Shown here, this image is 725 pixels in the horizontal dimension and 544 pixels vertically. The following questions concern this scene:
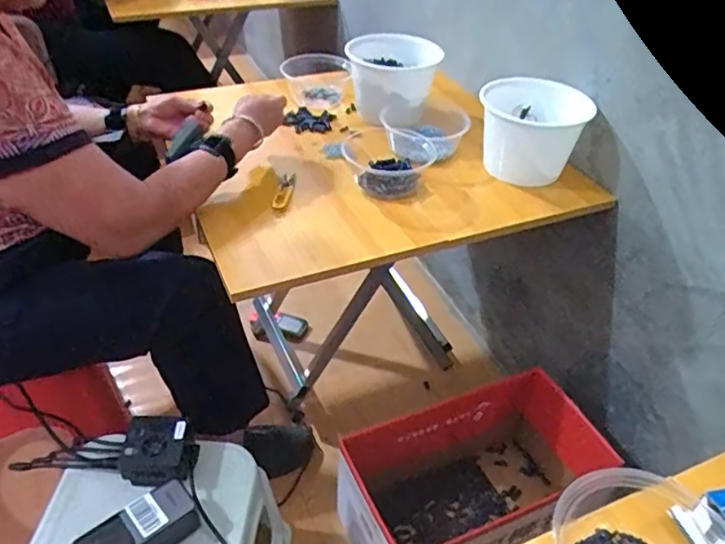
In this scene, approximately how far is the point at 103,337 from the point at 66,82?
1.529 meters

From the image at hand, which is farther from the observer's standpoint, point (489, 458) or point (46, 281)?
point (489, 458)

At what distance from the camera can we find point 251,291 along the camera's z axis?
752mm

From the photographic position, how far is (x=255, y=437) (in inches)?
43.30

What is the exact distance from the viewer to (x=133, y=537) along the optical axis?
686 mm

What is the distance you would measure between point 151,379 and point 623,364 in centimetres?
92.6

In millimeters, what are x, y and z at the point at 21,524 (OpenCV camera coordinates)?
(-576, 426, 1018)

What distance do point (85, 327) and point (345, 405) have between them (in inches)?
22.70

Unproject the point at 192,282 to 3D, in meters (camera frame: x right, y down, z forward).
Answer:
(-0.242, 0.016, 0.857)

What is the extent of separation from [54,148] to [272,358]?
0.783 meters

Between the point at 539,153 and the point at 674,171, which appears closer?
the point at 674,171

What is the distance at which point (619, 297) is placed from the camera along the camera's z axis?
0.963 metres

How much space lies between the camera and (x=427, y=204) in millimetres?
915

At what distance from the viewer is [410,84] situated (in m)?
1.052

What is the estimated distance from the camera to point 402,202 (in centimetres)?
89.3

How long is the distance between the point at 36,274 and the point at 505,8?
86.8 cm

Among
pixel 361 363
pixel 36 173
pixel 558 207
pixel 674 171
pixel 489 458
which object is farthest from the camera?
pixel 361 363

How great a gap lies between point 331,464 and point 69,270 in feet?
1.937

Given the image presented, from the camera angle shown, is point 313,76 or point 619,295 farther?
point 313,76

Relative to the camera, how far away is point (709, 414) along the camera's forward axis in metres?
0.858

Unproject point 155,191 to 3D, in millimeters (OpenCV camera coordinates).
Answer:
(-281, -109, 820)

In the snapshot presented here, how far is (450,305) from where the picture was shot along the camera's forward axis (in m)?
1.472

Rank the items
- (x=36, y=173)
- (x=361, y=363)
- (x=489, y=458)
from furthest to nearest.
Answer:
(x=361, y=363), (x=489, y=458), (x=36, y=173)
